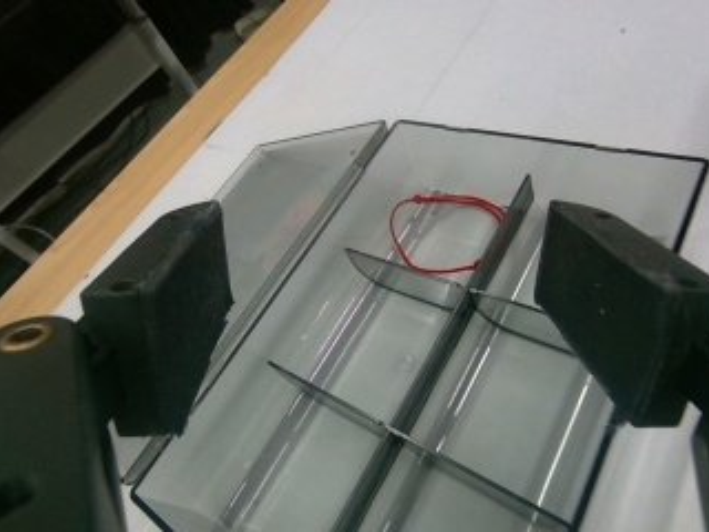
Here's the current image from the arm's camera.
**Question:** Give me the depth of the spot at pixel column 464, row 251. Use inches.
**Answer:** 8.6in

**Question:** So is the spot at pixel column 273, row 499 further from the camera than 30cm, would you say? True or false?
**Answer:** False

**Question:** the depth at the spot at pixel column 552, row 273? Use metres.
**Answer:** 0.103m

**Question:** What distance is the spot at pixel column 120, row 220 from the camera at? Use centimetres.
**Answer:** 36.7cm

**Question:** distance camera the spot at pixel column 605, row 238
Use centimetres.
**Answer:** 8.9cm

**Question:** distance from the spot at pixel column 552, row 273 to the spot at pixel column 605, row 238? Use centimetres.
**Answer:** 1.6cm

